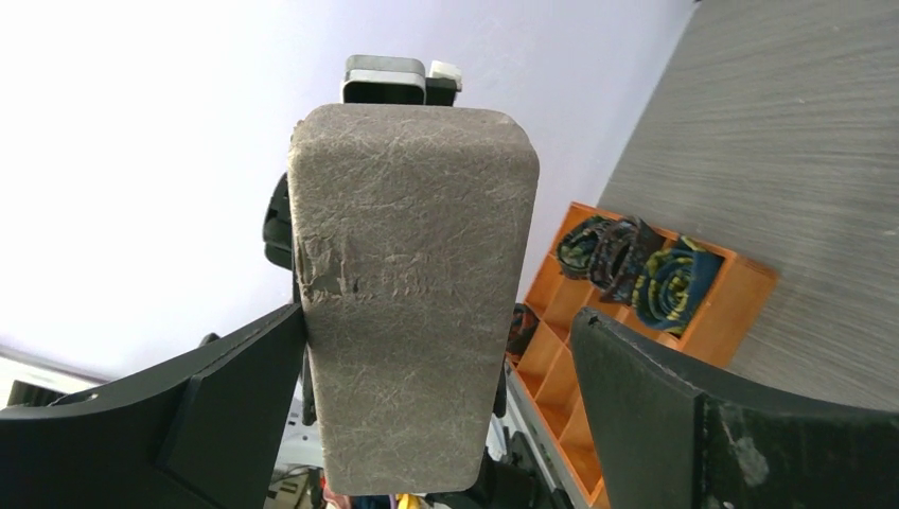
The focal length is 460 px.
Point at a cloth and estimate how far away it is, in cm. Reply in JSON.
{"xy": [632, 241], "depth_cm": 47.0}
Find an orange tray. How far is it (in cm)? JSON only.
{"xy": [744, 283], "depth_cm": 37.9}
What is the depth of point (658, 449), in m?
0.089
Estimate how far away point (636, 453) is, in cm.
9.9
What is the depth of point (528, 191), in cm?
12.5
